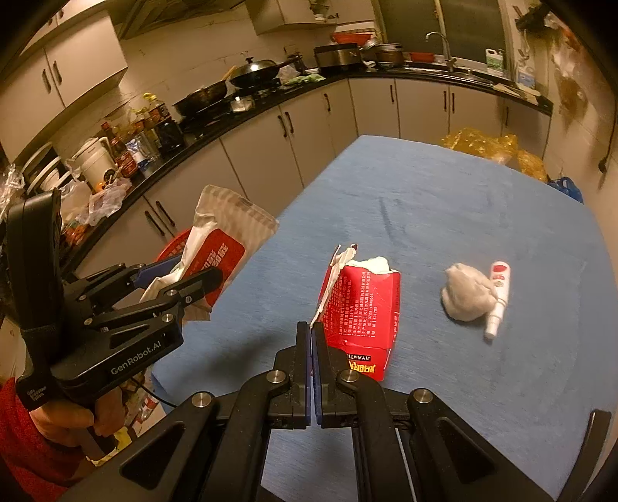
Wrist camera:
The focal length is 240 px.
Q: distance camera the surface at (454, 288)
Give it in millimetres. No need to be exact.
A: 216 mm.
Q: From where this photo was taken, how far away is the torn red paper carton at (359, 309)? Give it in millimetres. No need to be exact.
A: 153 mm.
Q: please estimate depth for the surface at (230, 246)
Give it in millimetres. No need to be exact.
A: 174 mm.
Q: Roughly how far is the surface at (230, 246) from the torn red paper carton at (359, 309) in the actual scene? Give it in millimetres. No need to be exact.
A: 105 mm.
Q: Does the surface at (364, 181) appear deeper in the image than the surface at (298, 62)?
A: No.
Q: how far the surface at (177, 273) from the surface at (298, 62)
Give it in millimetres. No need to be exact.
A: 1979 mm.
